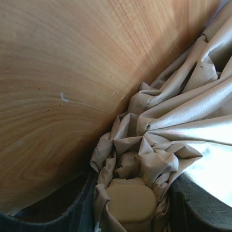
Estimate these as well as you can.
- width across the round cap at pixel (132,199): 1.9 centimeters
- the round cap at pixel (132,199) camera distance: 10.3 centimeters
